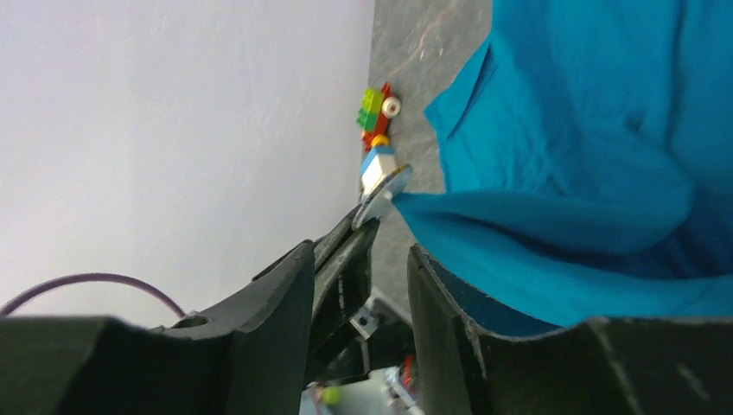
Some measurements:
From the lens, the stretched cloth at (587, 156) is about 12.2 in away.
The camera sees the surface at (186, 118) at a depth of 26.1 in.
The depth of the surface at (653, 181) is 10.5 in.
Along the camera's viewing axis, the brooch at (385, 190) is 7.1 in out.
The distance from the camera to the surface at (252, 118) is 28.0 in.
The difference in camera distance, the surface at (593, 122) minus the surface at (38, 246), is -11.9 in.
